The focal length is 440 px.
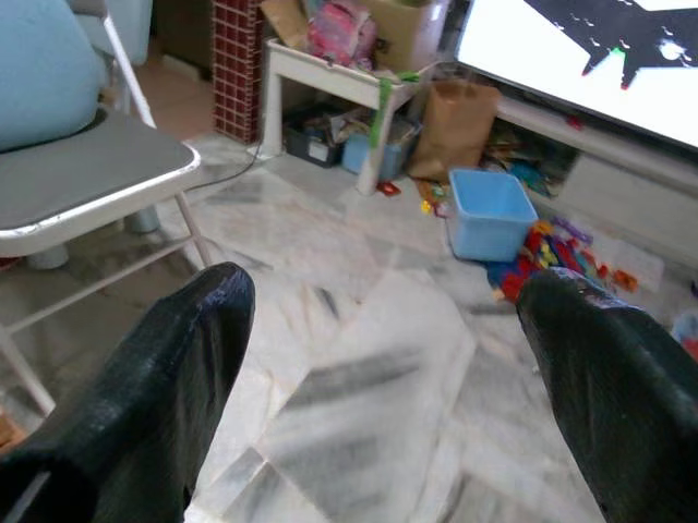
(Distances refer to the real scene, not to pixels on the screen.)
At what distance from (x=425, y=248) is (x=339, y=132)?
516 millimetres

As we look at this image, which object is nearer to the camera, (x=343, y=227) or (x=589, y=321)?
(x=589, y=321)

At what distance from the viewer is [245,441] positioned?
2.751 ft

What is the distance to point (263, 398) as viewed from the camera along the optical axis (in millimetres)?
906

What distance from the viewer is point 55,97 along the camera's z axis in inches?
29.85

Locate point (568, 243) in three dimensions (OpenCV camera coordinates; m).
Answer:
(0.764, -0.049, 1.522)

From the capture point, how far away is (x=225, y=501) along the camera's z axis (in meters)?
0.76

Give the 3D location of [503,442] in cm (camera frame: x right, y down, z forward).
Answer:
(32.9, 39.5, 93.3)

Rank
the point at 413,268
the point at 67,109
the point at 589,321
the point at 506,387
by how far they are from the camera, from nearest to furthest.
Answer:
the point at 589,321
the point at 67,109
the point at 506,387
the point at 413,268

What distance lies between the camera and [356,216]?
143.1 cm

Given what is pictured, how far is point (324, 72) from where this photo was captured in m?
1.37

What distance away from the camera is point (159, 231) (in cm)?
121.8

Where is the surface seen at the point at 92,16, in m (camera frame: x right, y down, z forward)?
(-0.488, -0.459, 0.833)

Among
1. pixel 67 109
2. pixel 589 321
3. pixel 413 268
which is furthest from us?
pixel 413 268

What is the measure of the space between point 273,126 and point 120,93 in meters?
0.66

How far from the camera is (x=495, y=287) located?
1.30 m

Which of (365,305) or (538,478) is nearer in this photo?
(538,478)

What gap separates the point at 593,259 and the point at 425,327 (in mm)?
751

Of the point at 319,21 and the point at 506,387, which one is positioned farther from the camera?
the point at 319,21

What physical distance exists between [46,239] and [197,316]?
2.239ft

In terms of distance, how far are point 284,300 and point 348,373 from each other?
0.828 feet

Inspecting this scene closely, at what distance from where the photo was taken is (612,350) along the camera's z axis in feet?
0.22

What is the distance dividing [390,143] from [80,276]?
1.01m
